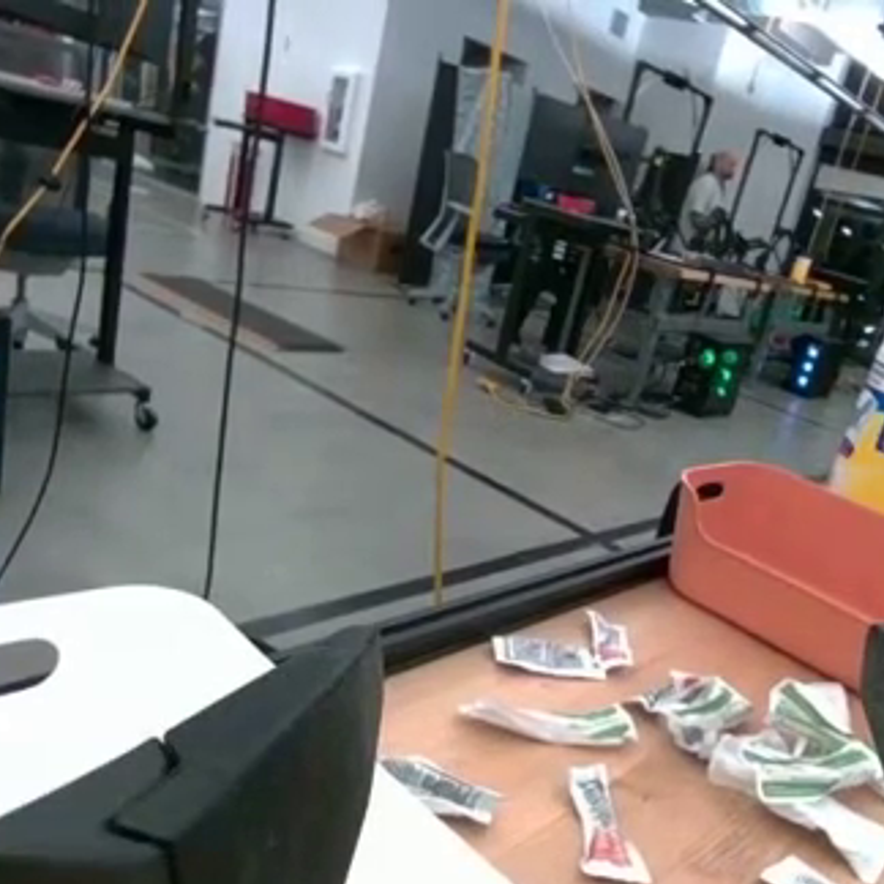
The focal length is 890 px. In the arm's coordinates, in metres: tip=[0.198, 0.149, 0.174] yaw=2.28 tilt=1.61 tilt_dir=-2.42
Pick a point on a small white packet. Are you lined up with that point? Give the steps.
Small white packet: pixel (792, 877)
Going straight down, the gripper lands: below the image
Error right in the image ≈ 0.134 m
Error up in the image ≈ 0.190 m
Image right, in the arm's axes = (cos(yaw), sin(yaw)) = (cos(2.28), sin(2.28)) = (-0.651, 0.759)
Image up, in the arm's axes = (-sin(yaw), cos(yaw)) = (-0.759, -0.651)
Move = error right · image right + error up · image up = 0.134 · (-0.651, 0.759) + 0.190 · (-0.759, -0.651) = (-0.231, -0.022) m
Target = tip + move = (0.198, 0.149) + (-0.231, -0.022) = (-0.033, 0.127) m
Length of the move = √((-0.231)² + (-0.022)²) = 0.232 m
Lined up (within 0.02 m)? 0.232 ≥ 0.02, so no
